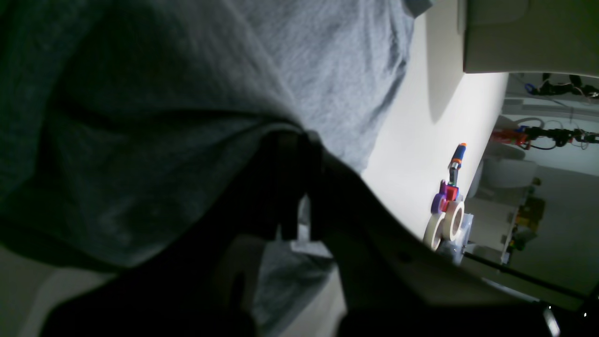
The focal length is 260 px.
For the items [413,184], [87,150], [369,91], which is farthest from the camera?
[413,184]

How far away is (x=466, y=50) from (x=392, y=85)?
1.216 feet

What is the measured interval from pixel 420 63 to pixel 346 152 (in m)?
0.21

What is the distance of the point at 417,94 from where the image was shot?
1.337ft

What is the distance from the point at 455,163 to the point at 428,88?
0.36 metres

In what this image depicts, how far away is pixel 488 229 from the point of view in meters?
3.29

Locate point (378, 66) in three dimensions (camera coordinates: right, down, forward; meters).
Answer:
(0.089, -0.116, 0.290)

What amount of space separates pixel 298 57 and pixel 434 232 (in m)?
0.63

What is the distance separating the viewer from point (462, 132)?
2.486ft

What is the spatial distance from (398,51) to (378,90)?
54 mm

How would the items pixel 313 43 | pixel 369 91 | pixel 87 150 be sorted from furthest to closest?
pixel 369 91 → pixel 313 43 → pixel 87 150

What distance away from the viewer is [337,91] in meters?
0.24

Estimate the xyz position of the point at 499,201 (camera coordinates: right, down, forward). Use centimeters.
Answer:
(249.9, 40.7, 319.6)

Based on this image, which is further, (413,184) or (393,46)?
(413,184)

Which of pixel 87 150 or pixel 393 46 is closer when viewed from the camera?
pixel 87 150

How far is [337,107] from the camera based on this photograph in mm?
249

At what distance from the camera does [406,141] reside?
1.385 feet

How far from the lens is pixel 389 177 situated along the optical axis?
396mm

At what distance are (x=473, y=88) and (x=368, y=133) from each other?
634 mm

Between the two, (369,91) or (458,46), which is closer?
(369,91)

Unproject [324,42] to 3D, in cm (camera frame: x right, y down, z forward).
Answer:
(2.0, -10.5, 21.2)

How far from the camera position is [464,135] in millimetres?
792

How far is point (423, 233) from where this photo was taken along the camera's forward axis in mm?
654
